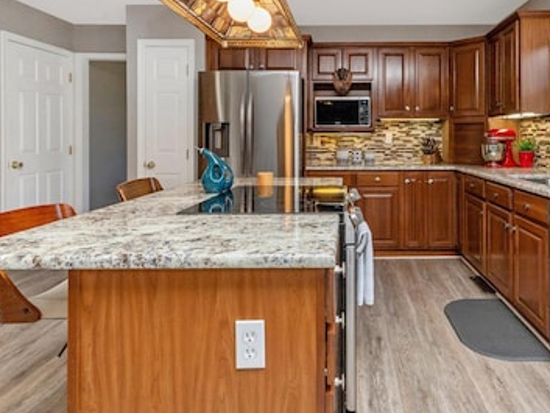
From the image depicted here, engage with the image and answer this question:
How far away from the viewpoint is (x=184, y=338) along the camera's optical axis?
3.91 feet

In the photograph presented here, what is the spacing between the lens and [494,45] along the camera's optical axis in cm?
357

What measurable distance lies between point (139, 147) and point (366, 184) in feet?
7.33

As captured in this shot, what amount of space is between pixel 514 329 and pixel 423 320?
55cm

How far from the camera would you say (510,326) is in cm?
257

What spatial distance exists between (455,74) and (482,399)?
3331 mm

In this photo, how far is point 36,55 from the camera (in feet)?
14.8

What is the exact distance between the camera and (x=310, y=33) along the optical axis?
458 centimetres

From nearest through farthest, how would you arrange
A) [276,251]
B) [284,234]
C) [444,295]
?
[276,251]
[284,234]
[444,295]

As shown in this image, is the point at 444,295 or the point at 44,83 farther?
the point at 44,83

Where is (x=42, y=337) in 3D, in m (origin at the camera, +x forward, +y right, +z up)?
(2.93, -1.31, -0.73)

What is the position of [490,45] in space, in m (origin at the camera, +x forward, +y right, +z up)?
(3.70, 2.08, 1.54)

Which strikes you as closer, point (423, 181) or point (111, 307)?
point (111, 307)

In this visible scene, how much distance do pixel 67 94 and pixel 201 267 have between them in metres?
4.63

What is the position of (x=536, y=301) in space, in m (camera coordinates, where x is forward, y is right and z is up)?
(2.32, 1.48, -0.53)

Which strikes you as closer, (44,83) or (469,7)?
(469,7)

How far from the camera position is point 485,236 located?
3.20 metres

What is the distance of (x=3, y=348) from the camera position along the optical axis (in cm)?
283

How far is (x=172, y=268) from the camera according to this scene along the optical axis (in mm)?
1121

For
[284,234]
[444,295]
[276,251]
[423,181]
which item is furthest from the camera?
[423,181]

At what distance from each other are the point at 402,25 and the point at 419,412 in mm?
3846

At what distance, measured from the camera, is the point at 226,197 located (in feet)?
7.01

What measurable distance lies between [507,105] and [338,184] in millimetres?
1891
